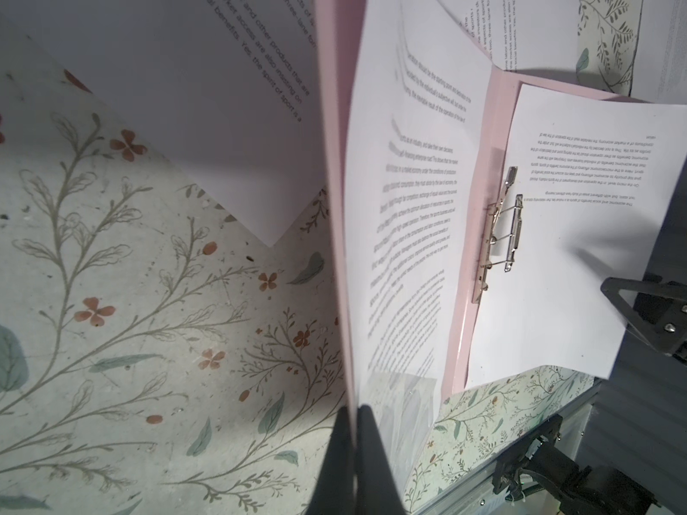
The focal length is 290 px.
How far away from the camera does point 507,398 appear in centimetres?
41.0

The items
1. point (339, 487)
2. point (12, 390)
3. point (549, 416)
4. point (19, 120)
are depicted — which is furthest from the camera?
point (549, 416)

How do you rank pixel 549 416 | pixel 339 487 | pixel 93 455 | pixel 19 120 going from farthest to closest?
pixel 549 416 > pixel 93 455 > pixel 19 120 > pixel 339 487

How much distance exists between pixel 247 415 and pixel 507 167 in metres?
0.294

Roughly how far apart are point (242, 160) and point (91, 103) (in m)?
0.062

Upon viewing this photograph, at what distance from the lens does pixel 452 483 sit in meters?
0.388

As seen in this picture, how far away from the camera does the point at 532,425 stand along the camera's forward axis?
0.491m

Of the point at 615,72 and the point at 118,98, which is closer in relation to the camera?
the point at 118,98

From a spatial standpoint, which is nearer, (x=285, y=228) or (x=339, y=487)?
(x=339, y=487)

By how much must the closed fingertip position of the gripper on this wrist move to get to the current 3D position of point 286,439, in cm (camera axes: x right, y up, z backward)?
(-4.6, -7.9, -12.9)

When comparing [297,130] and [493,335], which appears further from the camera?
[493,335]

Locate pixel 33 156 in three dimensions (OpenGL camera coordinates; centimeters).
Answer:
(-12.4, 3.8, -12.0)

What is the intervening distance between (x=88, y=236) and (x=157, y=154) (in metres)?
0.046

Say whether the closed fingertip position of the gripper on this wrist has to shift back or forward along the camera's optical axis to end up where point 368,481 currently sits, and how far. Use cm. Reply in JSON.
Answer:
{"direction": "back", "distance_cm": 3.0}

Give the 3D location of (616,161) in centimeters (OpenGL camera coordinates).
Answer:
(29.4, 9.7, -30.1)

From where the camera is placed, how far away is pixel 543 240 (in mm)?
309

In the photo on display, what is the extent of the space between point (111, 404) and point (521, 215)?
35.4cm

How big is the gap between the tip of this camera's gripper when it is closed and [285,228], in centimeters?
11.5

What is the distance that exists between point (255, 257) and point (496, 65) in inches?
9.39

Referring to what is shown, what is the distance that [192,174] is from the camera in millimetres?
148

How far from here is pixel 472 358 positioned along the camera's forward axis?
324 mm

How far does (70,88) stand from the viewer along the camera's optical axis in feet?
0.395

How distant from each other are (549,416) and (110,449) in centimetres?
65.1

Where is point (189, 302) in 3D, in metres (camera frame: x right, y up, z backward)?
(-0.085, -0.024, -0.163)

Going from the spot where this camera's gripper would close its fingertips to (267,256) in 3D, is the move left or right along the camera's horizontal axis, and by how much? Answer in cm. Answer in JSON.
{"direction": "left", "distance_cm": 4.8}

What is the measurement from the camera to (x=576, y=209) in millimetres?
308

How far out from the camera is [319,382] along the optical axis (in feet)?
0.740
